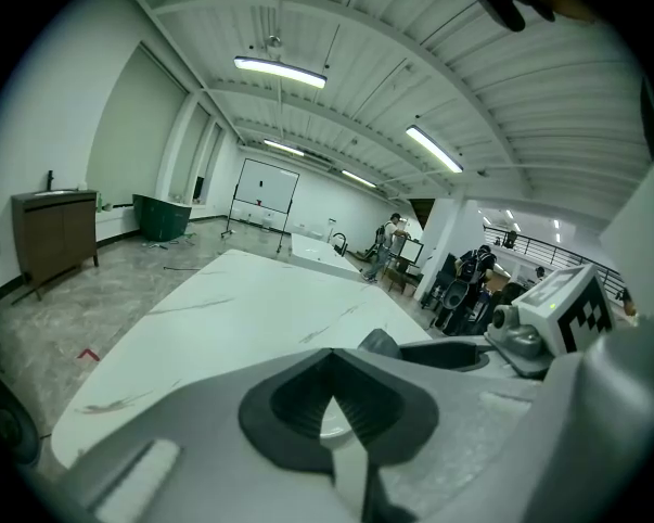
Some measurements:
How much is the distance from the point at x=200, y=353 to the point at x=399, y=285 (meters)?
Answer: The estimated distance from the point at x=399, y=285 to the point at x=200, y=353 is 4.39 m.
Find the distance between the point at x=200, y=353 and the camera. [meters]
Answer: Looking through the camera, the point at x=200, y=353 is about 0.18 m away.
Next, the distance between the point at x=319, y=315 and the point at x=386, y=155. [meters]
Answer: The Euclidean distance from the point at x=319, y=315 to the point at x=386, y=155 measures 4.18 m.
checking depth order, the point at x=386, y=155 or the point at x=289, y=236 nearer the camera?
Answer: Comparing how far the point at x=386, y=155 and the point at x=289, y=236 are from the camera, the nearer is the point at x=386, y=155.
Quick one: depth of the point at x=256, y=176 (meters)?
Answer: The distance between the camera and the point at x=256, y=176 comes out to 3.14 m.
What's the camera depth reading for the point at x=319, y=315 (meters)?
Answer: Measured from the camera, the point at x=319, y=315 is 0.40 m away.
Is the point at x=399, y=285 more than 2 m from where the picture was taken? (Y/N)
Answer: Y.
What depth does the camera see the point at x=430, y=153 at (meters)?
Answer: From where the picture was taken, the point at x=430, y=153 is about 2.51 m away.
